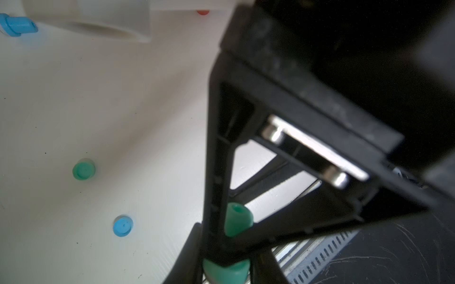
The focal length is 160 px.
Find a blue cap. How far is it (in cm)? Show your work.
Position in the image: (124, 223)
Endpoints: (114, 223), (131, 229)
Apparent size = √((131 - 114)² + (229 - 223)²) = 18 px
Real size ≈ 2.7 cm
Distance = focal length · real size / apparent size = 160 · 2.7 / 18 = 24.0 cm
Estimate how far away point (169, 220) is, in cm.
26.2
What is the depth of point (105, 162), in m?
0.249
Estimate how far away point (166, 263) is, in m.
0.258
